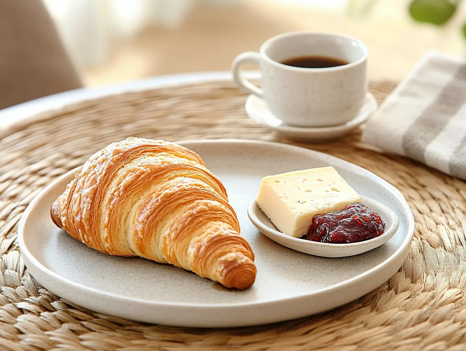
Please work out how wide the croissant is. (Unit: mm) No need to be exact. 74 millimeters
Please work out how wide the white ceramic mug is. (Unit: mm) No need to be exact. 77 millimeters
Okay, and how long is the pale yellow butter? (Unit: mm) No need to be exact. 63 millimeters
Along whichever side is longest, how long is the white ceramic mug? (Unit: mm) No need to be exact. 112 millimeters
